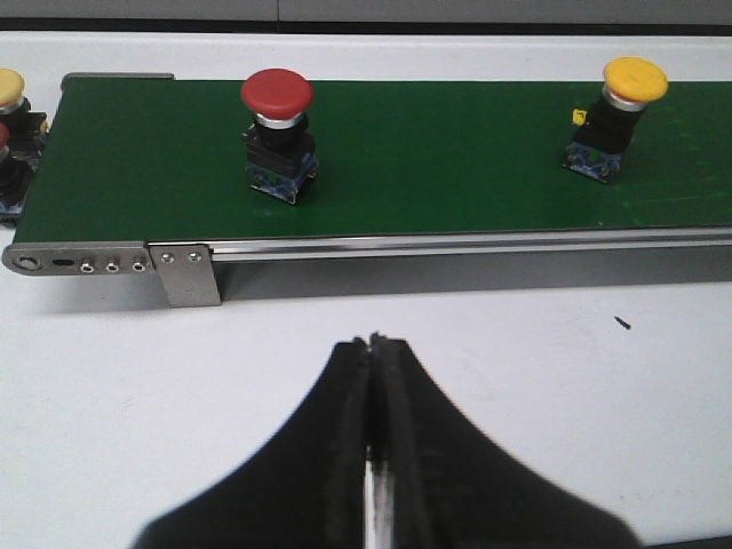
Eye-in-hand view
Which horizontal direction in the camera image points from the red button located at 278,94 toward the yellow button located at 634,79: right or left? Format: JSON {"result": "right"}
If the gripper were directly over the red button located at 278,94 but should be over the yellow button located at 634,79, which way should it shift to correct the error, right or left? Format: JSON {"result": "right"}
